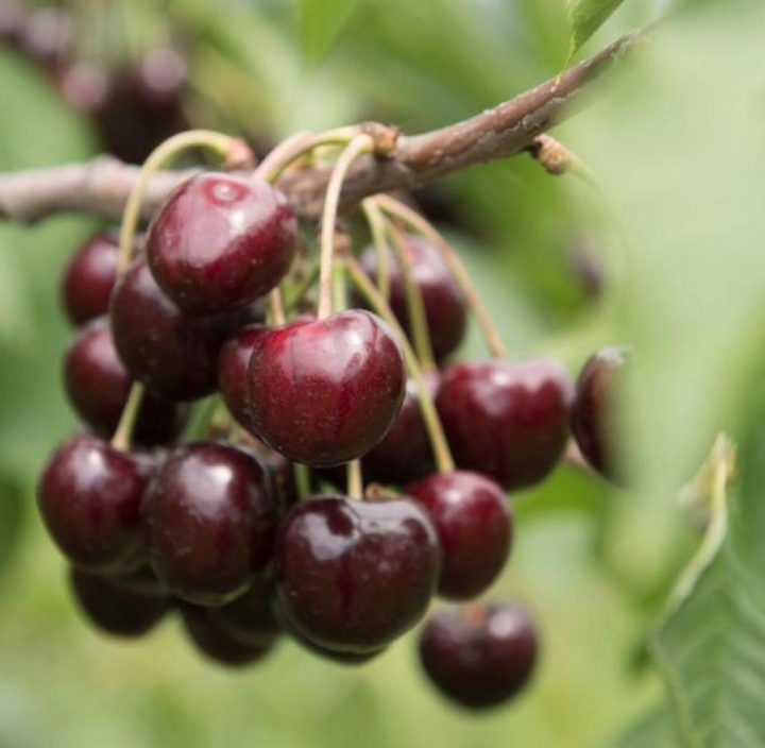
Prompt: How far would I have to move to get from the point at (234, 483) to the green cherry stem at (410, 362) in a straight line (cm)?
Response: 4.1

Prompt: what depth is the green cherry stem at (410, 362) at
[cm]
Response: 38.6

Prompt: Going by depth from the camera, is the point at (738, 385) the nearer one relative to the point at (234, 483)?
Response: yep

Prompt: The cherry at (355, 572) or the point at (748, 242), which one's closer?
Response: point at (748, 242)

